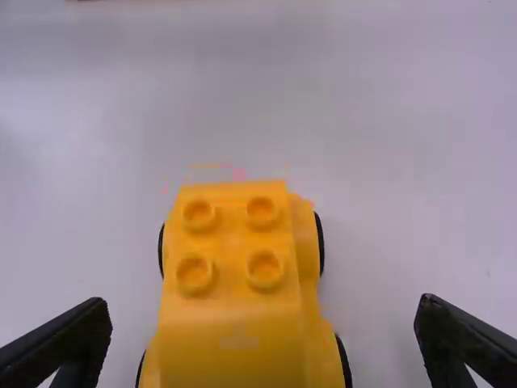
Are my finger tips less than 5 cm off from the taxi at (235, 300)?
Yes
